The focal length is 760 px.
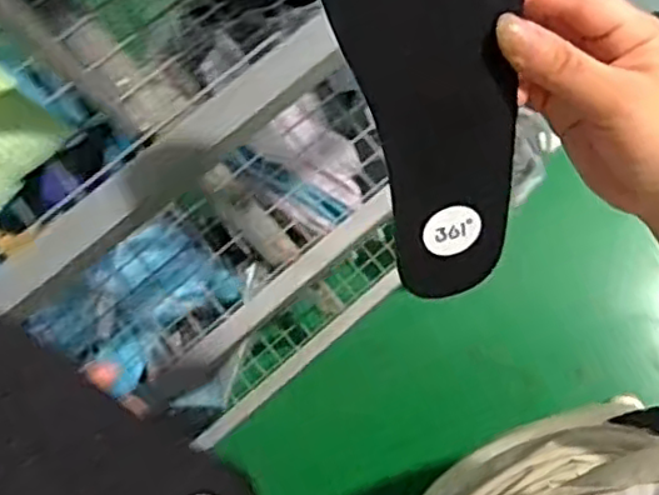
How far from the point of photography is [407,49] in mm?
286

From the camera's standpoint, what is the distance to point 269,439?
1336mm

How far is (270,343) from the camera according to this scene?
46.29 inches

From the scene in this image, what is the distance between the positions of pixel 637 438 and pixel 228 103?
334 mm

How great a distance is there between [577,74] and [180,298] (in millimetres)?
759

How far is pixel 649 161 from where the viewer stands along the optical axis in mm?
295

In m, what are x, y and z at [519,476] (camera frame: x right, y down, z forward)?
(0.122, 0.147, 0.469)

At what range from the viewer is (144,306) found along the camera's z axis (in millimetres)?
957

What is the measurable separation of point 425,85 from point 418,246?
76 millimetres

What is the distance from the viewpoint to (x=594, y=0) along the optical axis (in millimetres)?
294

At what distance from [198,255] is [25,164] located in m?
0.55

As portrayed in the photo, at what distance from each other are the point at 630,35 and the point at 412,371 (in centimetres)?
117.4

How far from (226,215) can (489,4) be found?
59.8 cm

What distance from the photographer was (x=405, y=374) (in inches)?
56.05

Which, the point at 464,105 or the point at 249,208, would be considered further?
the point at 249,208

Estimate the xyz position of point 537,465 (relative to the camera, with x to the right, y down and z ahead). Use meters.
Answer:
(0.134, 0.141, 0.471)

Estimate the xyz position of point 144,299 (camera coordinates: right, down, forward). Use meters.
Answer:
(-0.214, 0.064, 0.958)

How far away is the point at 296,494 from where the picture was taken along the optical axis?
53.06 inches

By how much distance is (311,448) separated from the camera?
4.516 ft
